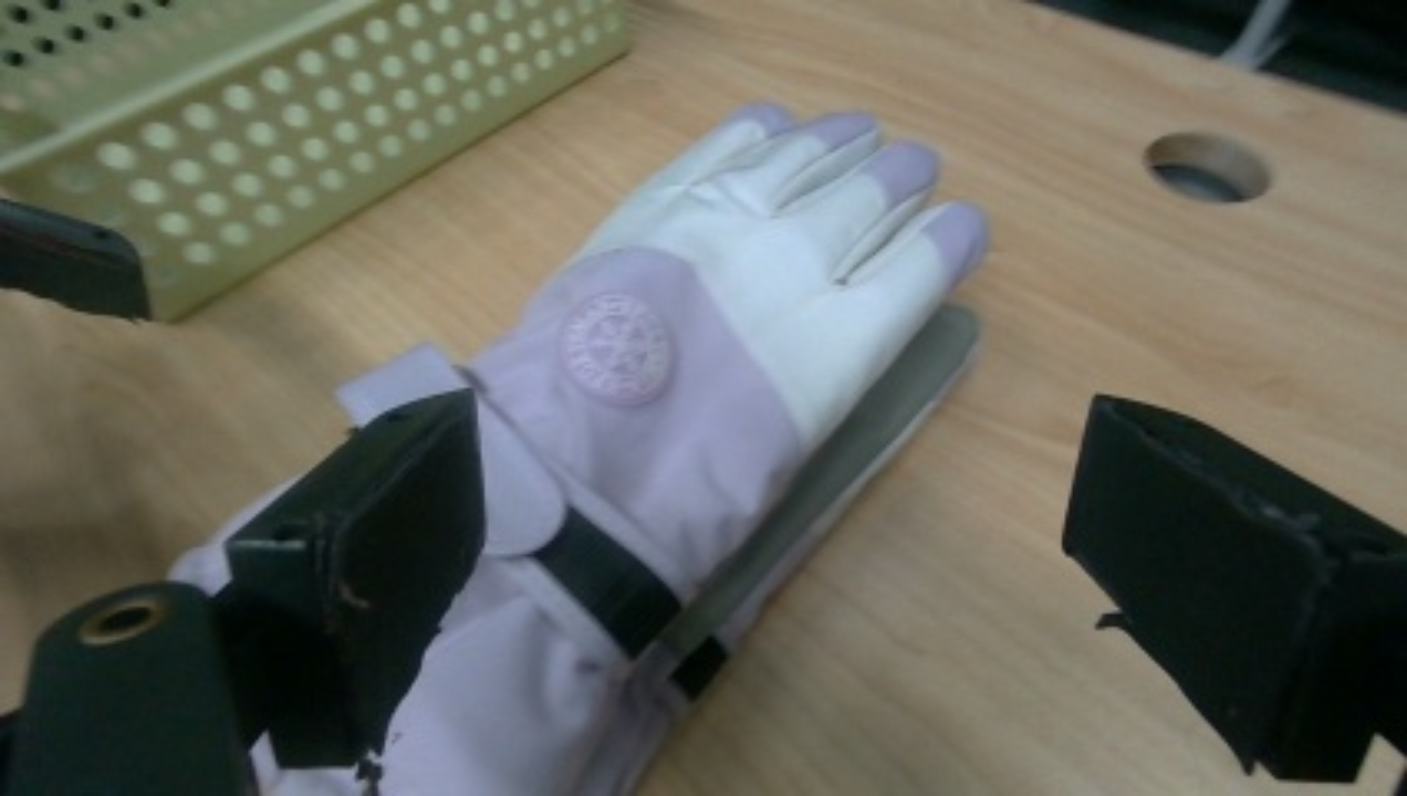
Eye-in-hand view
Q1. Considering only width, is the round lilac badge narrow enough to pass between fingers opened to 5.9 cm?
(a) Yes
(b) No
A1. a

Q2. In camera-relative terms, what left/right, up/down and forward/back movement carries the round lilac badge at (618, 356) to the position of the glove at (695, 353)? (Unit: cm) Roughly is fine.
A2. right by 2 cm, up by 0 cm, forward by 1 cm

